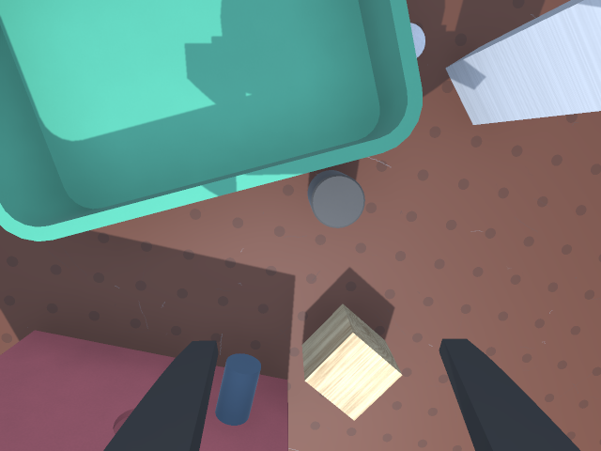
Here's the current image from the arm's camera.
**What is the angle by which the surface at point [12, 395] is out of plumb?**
0 deg

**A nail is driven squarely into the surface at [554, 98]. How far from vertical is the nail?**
90 deg

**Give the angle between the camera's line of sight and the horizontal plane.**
78 deg

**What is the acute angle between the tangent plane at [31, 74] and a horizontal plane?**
0 deg

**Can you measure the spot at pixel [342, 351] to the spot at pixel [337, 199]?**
83 millimeters

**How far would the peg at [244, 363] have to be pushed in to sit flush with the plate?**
31 millimeters

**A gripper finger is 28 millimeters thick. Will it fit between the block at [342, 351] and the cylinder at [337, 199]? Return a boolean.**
true

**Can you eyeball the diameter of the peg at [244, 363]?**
19 millimeters

